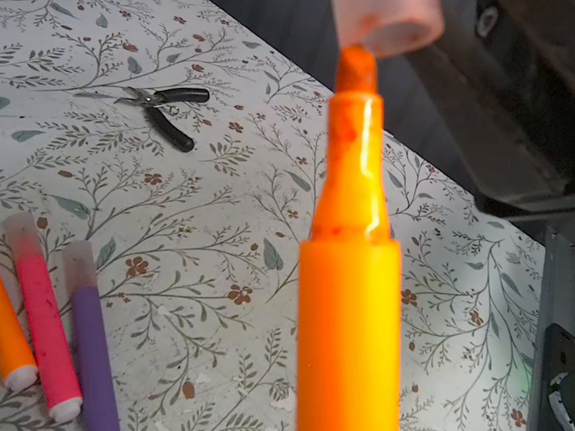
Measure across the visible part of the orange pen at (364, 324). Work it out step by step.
True span ≈ 1.4 cm
Opposite edges: (299, 323), (400, 325)
Span in pixels = √((400 - 299)² + (325 - 323)²) = 101 px
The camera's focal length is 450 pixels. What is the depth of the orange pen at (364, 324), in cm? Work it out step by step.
Depth = focal length × true span / span in pixels = 450 × 1.4 / 101 = 6.2 cm
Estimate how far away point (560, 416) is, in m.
0.384
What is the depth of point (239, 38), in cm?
63.8
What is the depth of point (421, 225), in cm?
51.4
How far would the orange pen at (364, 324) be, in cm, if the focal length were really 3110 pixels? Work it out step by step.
Depth = focal length × true span / span in pixels = 3110 × 1.4 / 101 = 43.1 cm
